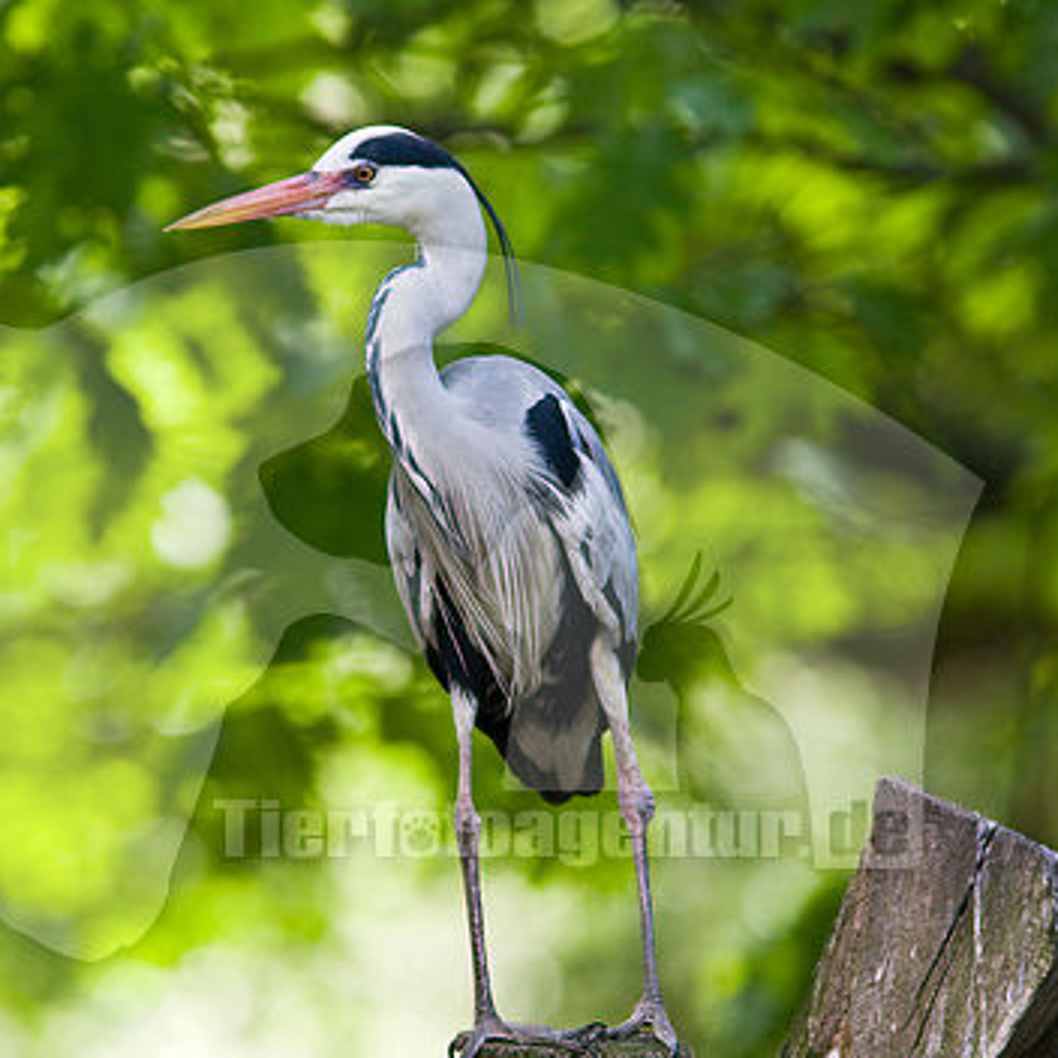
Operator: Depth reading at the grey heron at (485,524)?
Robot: 7 ft.
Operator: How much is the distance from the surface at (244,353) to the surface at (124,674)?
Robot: 1 ft.
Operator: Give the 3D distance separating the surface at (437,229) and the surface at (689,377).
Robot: 1 ft.
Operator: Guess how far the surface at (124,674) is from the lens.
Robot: 7 ft.
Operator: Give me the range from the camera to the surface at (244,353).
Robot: 7 ft.
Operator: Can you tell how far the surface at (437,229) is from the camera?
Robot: 6 ft.
